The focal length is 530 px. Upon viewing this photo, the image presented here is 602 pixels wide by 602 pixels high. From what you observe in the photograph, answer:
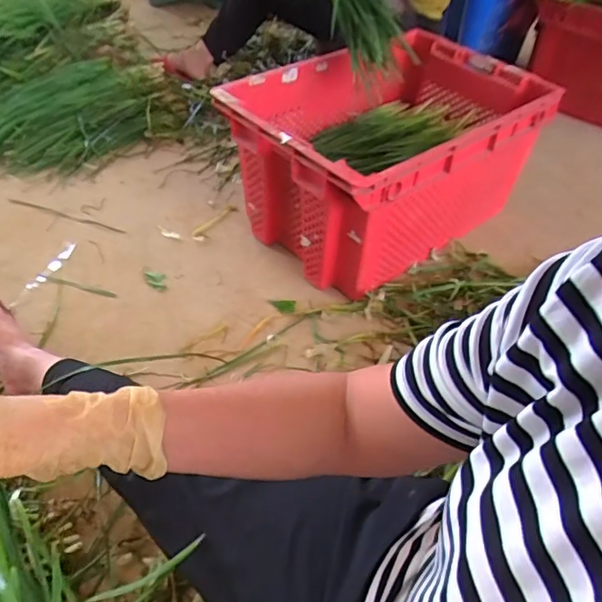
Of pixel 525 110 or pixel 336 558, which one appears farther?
pixel 525 110

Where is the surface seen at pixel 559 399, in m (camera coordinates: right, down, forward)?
(0.118, 0.045, 0.240)

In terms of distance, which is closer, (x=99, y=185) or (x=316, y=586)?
(x=316, y=586)

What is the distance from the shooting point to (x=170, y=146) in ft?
4.632

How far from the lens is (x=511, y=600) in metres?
0.225

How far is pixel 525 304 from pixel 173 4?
2360mm

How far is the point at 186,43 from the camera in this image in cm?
183.3

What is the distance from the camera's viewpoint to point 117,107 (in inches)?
55.75

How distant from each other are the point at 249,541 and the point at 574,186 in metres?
1.269

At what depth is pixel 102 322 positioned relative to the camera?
994 millimetres

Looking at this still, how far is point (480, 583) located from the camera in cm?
23.7

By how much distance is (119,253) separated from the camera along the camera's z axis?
1.117 m

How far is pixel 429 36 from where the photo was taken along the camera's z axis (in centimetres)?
124.6

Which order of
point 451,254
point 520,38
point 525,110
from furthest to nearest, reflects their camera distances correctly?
point 520,38
point 451,254
point 525,110

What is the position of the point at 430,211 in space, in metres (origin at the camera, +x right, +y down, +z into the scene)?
(0.256, -0.177, 1.041)

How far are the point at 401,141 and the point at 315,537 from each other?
905 mm

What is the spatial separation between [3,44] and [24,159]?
1.184 feet

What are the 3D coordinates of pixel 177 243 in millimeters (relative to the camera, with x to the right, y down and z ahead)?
(-268, -126, 1145)

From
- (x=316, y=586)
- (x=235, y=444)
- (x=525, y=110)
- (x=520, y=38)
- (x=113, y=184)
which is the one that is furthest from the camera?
(x=520, y=38)

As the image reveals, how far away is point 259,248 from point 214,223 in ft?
0.491

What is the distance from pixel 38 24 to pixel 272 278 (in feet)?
3.193

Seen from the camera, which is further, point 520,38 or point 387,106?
point 520,38

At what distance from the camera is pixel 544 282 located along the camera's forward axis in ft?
0.896
